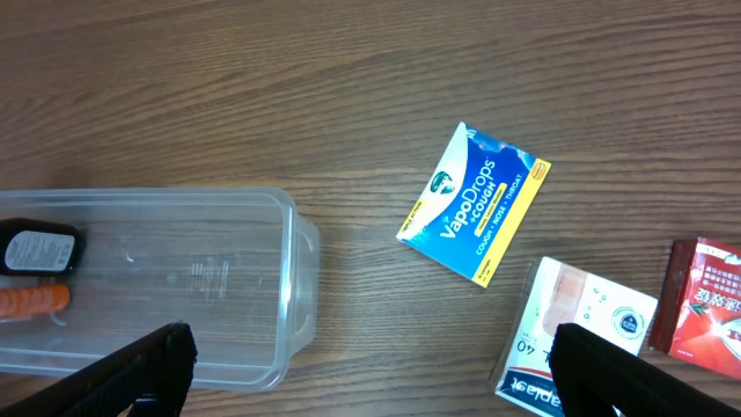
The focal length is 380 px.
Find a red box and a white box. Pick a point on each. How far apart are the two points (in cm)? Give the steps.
Red box: at (706, 306), depth ≈ 26.0 cm
White box: at (593, 304), depth ≈ 26.3 cm
Offset across the image ≈ 7.7 cm
Depth offset = 26.3 - 26.0 = 0.3 cm
Distance = √(offset across the image² + depth offset²) = √(7.7² + 0.3²) = 7.7 cm
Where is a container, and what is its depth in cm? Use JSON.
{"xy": [214, 278], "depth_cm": 35.8}
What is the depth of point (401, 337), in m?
0.319
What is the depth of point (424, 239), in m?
0.302
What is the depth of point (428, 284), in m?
0.324
